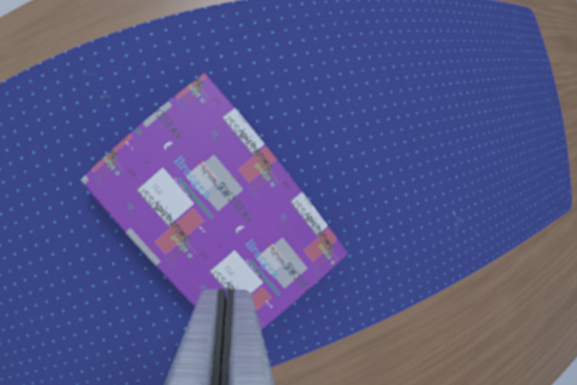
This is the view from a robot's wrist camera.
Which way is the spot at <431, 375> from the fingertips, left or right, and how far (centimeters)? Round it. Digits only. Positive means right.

16

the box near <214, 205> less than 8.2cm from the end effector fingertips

yes

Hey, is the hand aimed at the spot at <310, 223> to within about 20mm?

no

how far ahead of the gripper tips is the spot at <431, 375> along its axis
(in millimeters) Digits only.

22

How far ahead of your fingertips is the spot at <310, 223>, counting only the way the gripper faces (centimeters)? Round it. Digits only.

6

